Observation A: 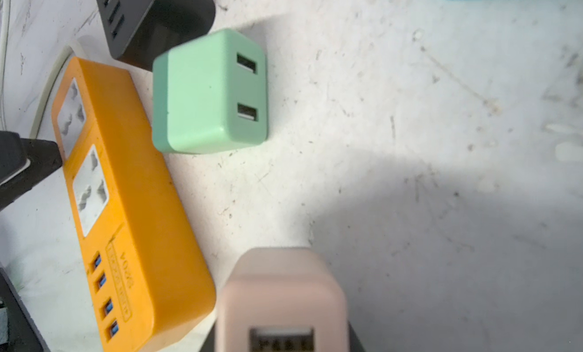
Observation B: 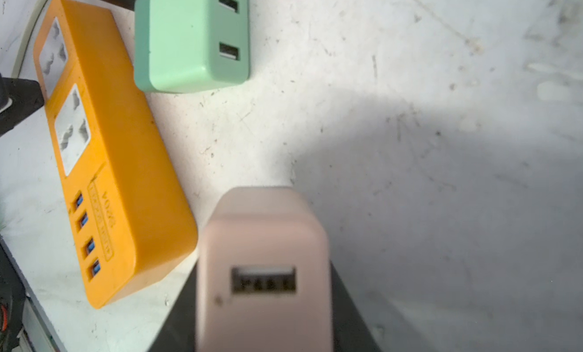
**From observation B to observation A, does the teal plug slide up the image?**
no

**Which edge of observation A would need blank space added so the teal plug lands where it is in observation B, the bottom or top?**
bottom

